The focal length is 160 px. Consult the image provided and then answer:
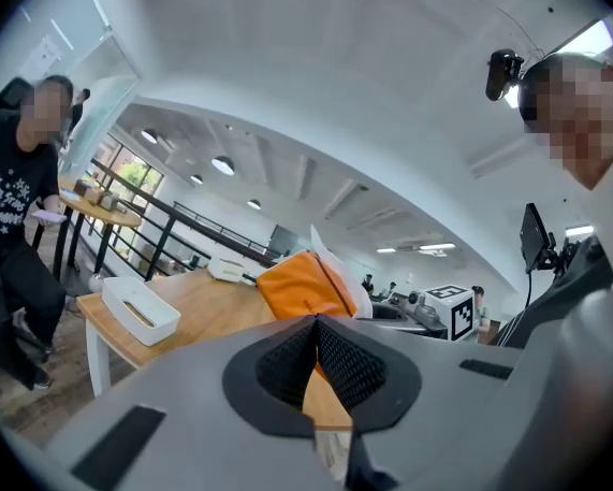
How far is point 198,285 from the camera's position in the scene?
0.79 m

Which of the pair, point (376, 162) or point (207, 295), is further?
point (376, 162)

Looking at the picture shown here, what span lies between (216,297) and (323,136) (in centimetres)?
187.4

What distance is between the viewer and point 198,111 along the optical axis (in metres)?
1.52

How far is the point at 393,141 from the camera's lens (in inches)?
69.82

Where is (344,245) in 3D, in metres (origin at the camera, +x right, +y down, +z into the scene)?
(1.706, 0.009, 7.253)

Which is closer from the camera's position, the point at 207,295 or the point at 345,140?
the point at 207,295

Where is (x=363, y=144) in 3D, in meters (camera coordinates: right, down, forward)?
(0.694, -1.229, 1.704)

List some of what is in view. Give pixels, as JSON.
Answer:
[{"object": "pack", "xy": [300, 288]}]

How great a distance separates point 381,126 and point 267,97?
157.2cm

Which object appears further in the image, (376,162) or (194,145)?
(194,145)

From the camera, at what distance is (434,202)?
1.77 meters

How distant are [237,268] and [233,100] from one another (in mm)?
2087

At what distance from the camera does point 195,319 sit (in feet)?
1.69

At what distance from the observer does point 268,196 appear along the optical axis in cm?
707.8

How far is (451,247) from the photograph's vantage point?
147.35 inches

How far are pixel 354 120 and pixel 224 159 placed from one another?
2804 mm

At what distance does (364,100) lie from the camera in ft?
5.73
